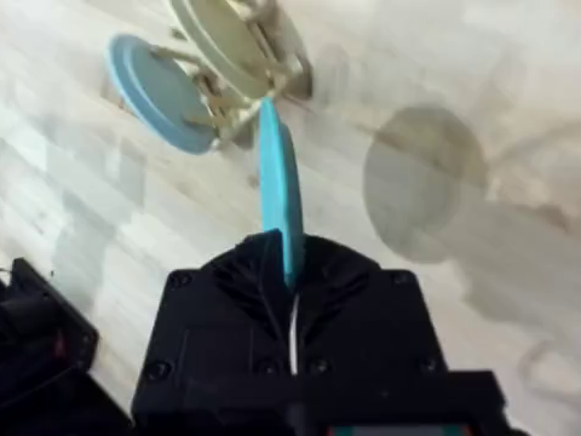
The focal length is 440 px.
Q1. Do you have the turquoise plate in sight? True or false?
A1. true

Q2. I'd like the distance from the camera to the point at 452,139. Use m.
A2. 0.320

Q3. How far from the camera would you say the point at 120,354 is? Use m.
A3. 0.568

